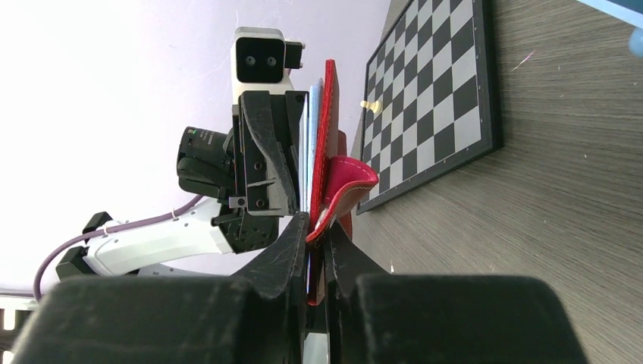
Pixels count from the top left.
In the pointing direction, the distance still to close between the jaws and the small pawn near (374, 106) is 365 millimeters.
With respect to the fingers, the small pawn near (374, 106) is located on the right.
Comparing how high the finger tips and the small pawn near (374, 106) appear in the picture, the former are lower.
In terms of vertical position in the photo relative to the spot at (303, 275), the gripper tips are further up.
